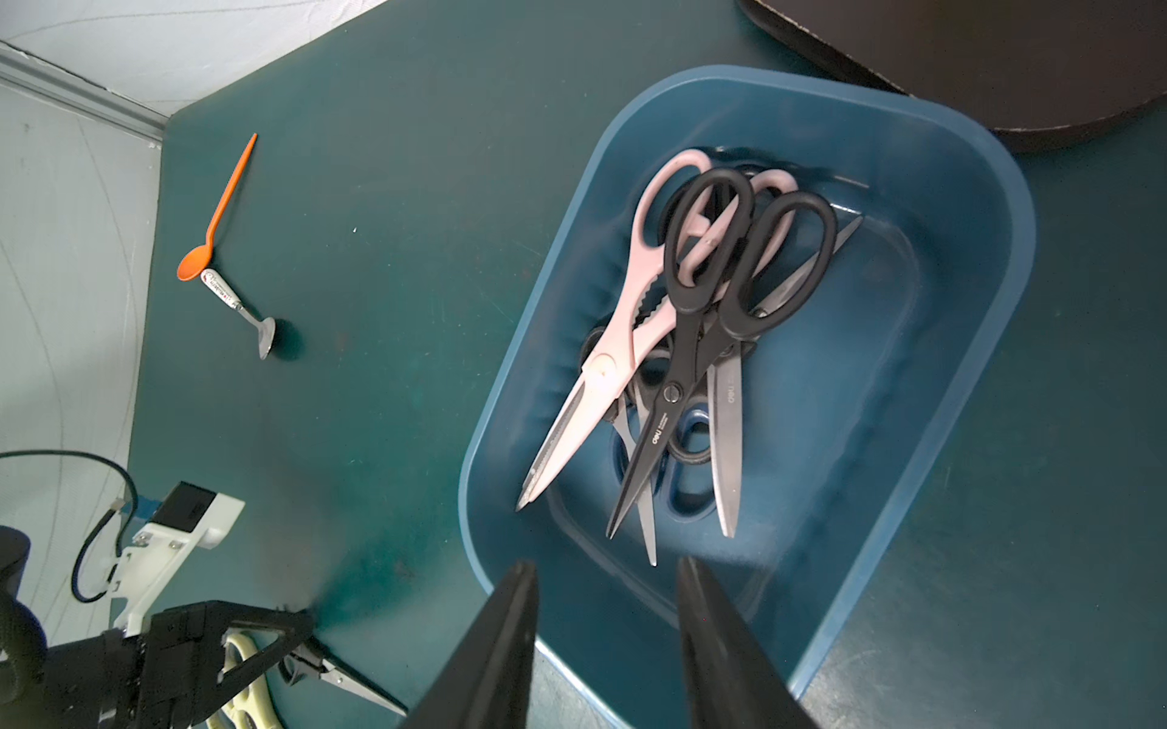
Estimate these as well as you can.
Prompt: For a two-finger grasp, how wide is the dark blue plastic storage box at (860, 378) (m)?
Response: 0.166 metres.

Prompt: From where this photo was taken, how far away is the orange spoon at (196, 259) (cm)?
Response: 48.8 centimetres.

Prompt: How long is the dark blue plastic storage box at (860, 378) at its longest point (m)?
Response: 0.245 metres.

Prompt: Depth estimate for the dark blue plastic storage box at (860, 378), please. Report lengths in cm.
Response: 19.3 centimetres.

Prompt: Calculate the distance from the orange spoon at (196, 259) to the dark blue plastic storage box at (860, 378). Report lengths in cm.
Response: 67.7 centimetres.

